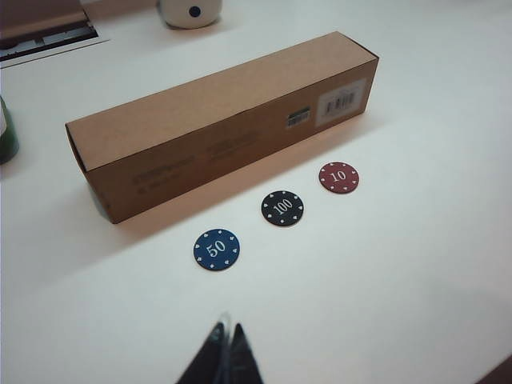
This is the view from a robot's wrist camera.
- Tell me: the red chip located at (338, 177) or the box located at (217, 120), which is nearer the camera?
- The box is closer to the camera.
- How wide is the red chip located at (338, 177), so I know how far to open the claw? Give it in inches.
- 1.5 in wide.
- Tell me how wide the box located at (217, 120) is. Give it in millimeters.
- I'd say 91 mm.
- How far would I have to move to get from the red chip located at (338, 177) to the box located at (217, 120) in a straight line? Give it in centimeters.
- Just about 12.9 cm.
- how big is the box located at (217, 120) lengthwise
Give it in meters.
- Estimated 0.287 m.
